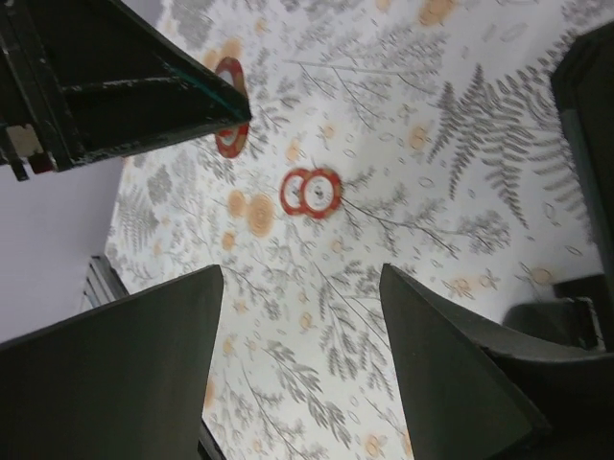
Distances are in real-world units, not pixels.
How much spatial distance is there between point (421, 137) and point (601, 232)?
127 millimetres

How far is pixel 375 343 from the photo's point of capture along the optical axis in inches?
10.04

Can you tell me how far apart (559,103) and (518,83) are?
0.067 meters

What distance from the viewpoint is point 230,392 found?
1.207 ft

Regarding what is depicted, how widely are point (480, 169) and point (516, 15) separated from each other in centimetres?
8.4

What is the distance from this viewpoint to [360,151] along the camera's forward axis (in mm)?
271

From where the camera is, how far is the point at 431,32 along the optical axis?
236 millimetres

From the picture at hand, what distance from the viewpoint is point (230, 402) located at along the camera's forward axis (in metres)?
0.367

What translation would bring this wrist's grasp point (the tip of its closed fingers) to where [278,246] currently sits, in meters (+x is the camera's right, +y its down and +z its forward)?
(-0.021, -0.004, 0.179)

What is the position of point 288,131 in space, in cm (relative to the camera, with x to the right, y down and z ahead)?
(-1.5, -8.7, 32.7)

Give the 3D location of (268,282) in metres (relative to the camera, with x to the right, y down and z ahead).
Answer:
(-0.033, 0.045, 0.336)

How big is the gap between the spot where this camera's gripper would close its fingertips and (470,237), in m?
0.117

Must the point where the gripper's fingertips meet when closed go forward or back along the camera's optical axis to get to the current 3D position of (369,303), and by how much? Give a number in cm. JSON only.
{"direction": "forward", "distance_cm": 11.1}

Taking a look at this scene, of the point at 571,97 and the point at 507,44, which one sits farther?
the point at 507,44

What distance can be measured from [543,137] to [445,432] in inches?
6.61

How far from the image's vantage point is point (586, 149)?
13.5 centimetres

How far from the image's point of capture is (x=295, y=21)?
1.070ft

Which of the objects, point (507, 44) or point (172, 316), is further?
point (507, 44)

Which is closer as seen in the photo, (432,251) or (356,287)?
(432,251)

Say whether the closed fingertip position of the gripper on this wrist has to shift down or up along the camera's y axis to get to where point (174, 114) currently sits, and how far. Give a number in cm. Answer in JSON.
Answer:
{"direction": "up", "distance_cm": 6.5}

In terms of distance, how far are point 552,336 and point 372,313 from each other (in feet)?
0.391

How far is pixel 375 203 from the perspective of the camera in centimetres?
26.0

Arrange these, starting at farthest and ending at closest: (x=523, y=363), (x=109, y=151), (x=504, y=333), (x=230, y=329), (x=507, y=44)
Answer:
(x=230, y=329), (x=507, y=44), (x=109, y=151), (x=504, y=333), (x=523, y=363)

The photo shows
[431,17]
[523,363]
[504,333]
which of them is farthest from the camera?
[431,17]

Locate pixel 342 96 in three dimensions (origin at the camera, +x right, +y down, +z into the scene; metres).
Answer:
(0.028, -0.103, 0.285)

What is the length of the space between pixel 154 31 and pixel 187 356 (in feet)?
0.391

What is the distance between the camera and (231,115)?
16.8 centimetres
